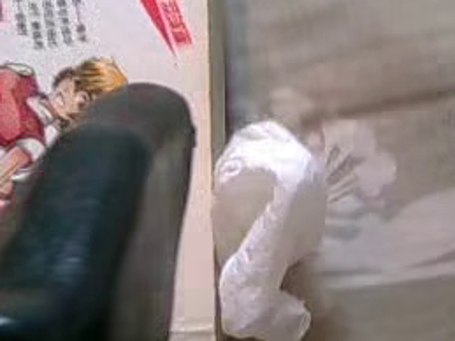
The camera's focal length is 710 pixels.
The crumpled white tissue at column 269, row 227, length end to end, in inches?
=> The longest visible dimension of the crumpled white tissue at column 269, row 227 is 2.0 inches.
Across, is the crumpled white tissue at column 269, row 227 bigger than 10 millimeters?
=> Yes.
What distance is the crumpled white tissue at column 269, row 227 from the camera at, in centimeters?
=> The crumpled white tissue at column 269, row 227 sits 15.0 centimeters from the camera.
